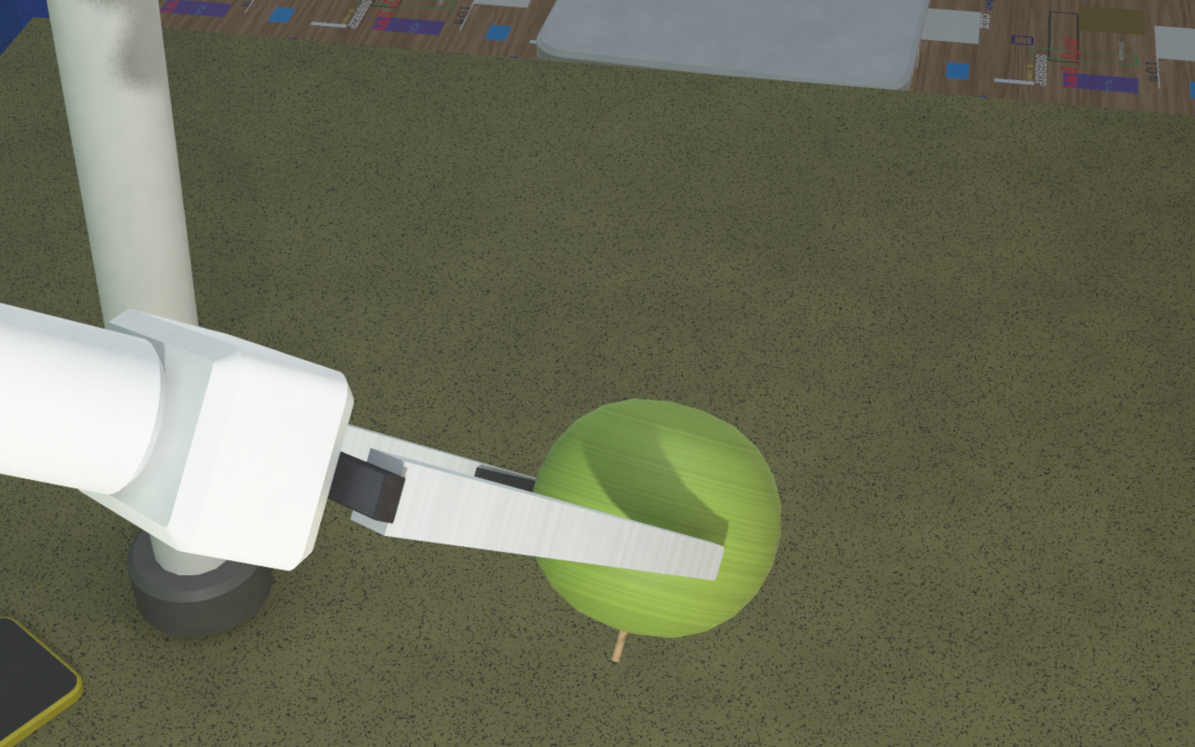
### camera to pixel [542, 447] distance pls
107.6 cm

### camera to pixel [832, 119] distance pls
133.6 cm

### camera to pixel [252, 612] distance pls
97.3 cm

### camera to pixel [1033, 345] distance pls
113.7 cm

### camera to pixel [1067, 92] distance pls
288.4 cm

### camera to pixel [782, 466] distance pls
105.9 cm

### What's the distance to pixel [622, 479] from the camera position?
52.8 cm

